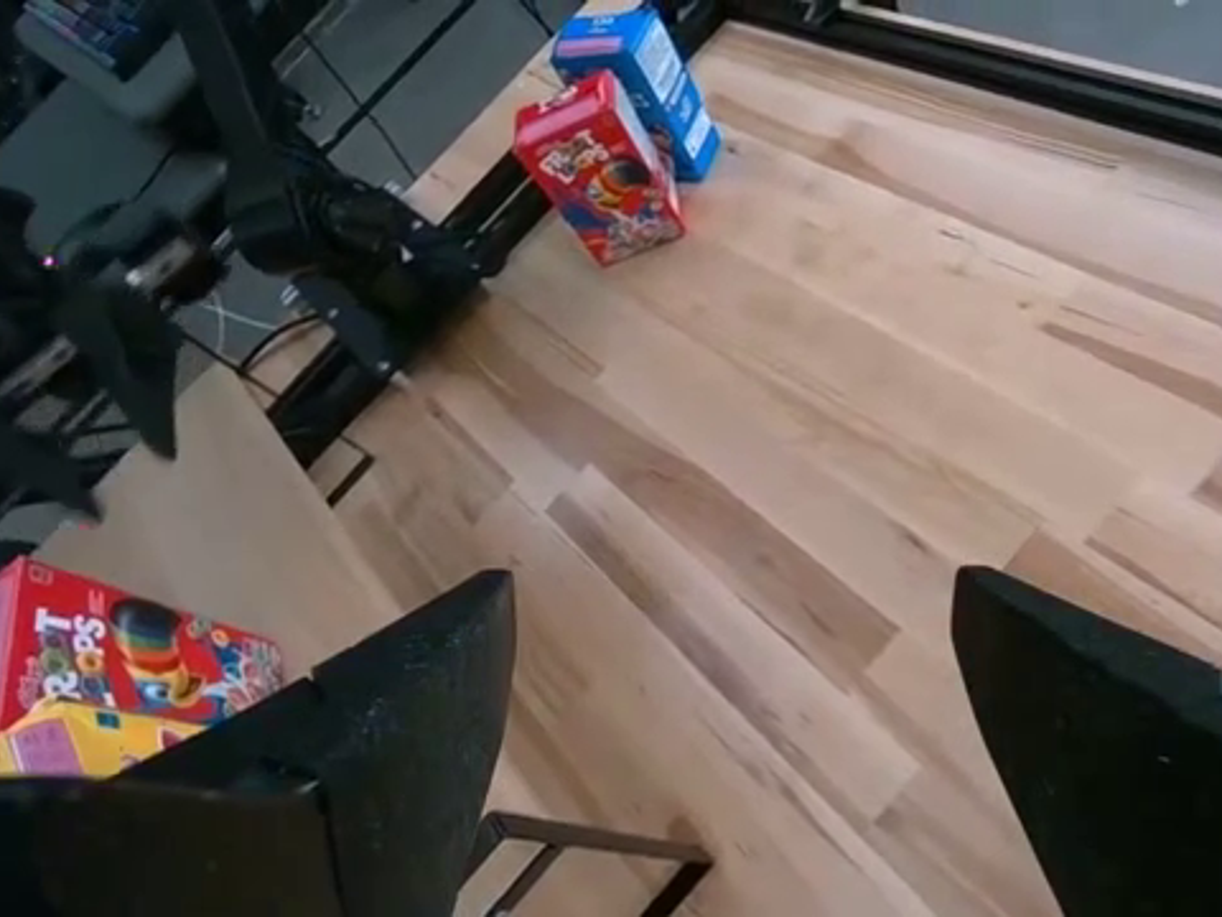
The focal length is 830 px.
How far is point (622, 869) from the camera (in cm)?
42.8
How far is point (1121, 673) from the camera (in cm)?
7.3
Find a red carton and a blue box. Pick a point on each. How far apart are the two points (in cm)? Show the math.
Red carton: pixel (584, 149), depth ≈ 54.8 cm
Blue box: pixel (617, 42), depth ≈ 54.5 cm
Gap in the image plane ≈ 7.4 cm
Depth gap = 54.8 - 54.5 = 0.3 cm
Distance = √(gap in the image plane² + depth gap²) = √(7.4² + 0.3²) = 7.4 cm
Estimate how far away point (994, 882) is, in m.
0.357
